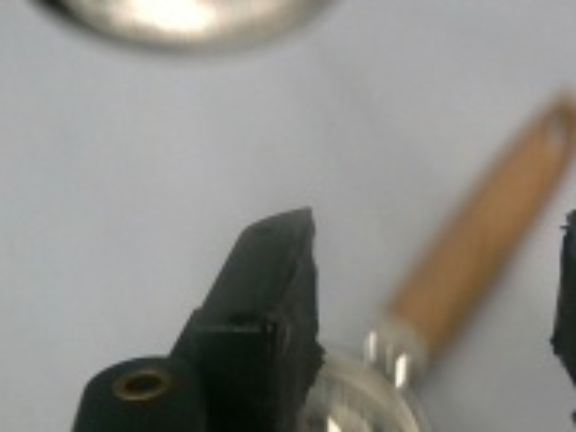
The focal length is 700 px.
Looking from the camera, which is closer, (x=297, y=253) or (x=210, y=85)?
(x=297, y=253)

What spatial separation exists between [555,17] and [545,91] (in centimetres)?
4.0

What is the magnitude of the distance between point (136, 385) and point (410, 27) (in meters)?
0.24

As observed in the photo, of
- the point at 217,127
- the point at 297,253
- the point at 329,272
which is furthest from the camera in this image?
the point at 217,127

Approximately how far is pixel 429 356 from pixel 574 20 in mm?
166

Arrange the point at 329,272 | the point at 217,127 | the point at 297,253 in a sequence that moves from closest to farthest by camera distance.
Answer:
the point at 297,253 < the point at 329,272 < the point at 217,127

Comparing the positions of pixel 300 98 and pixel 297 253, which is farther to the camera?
pixel 300 98

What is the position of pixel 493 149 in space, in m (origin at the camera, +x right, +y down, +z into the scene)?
(0.076, -0.024, 0.253)

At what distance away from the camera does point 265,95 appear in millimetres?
263

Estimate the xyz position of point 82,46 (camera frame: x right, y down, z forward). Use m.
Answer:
(-0.075, -0.063, 0.272)

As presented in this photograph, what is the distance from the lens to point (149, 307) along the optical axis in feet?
0.73

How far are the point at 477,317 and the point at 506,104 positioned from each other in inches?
3.50

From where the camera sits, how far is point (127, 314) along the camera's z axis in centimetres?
22.3

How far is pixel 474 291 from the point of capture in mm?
211

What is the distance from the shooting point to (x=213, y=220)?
238mm

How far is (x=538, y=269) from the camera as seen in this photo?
0.755 ft

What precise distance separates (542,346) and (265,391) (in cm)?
16.8

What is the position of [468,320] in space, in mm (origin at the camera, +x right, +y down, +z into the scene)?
(59, 34, 222)

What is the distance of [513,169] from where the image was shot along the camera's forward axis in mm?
230

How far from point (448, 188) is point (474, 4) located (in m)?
0.09

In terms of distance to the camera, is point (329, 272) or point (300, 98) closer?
point (329, 272)

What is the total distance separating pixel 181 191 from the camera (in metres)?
0.24

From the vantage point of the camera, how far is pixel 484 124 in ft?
0.85
